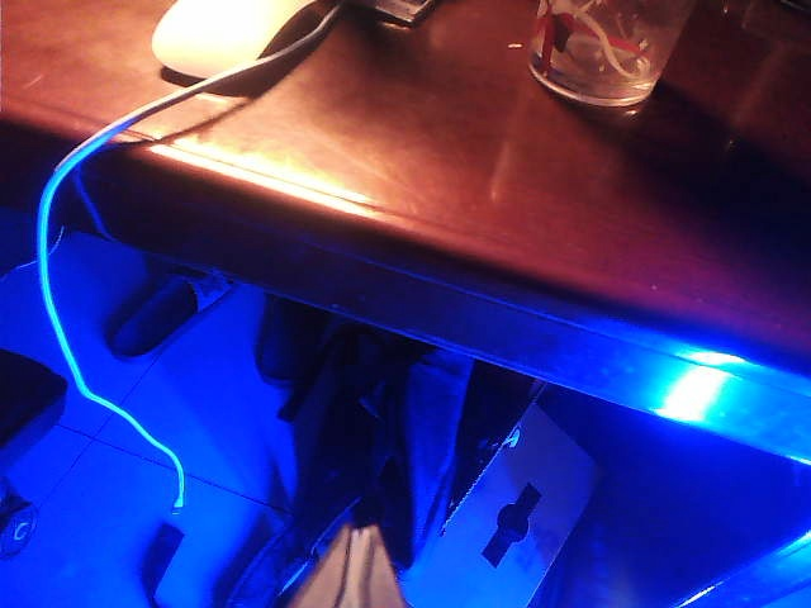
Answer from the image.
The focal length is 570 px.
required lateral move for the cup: Right.
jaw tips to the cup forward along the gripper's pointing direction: 25.5 cm.
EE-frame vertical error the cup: Up 5.0 cm.
